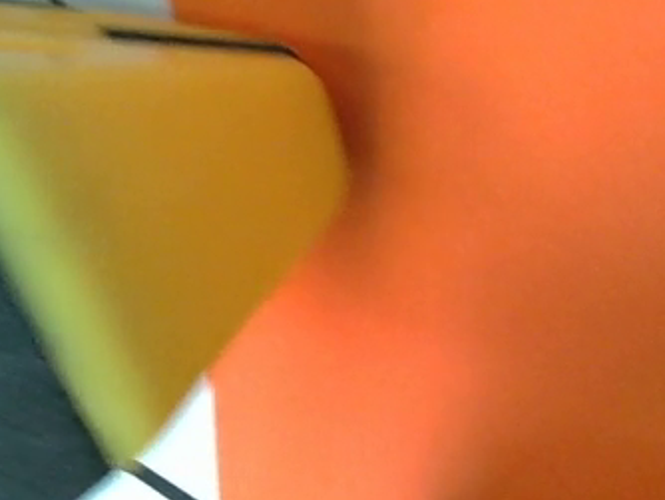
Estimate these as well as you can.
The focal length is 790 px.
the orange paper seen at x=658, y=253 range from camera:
3.0 inches
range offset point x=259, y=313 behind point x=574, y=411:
1.2 inches
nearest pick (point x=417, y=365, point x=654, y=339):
Point x=654, y=339
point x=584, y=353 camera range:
3.2 inches
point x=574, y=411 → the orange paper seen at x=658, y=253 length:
0.8 inches
